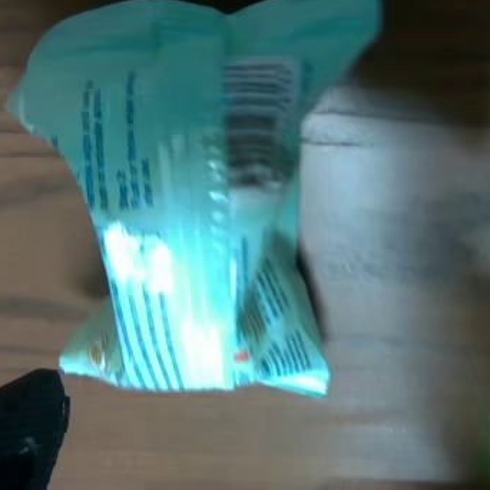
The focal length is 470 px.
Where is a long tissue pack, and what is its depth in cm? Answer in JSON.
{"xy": [169, 89], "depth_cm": 8.1}
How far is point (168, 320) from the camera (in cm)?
10.0
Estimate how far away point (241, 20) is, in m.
0.092
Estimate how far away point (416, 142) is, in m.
0.124
